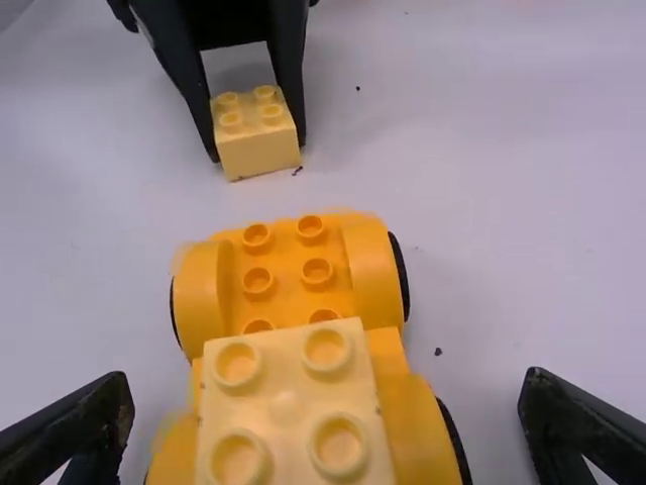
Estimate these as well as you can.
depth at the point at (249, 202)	6.3 in
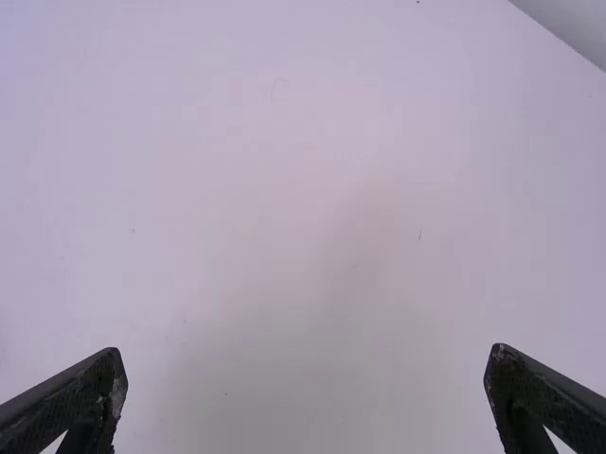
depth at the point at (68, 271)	7.3 in
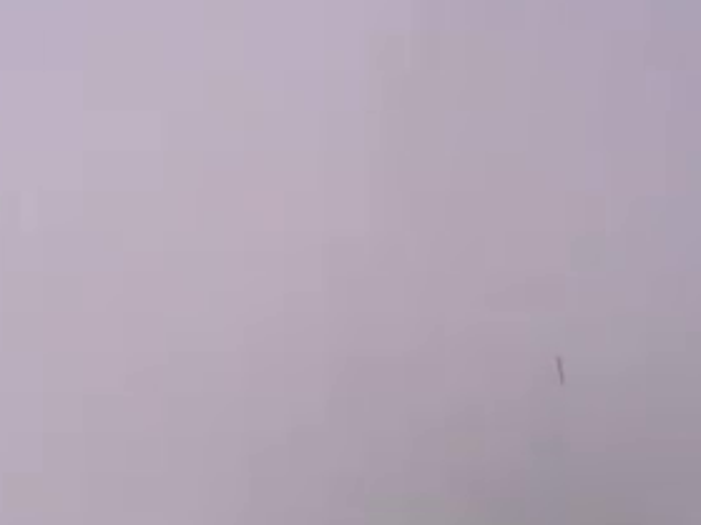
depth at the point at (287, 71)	8.9 in
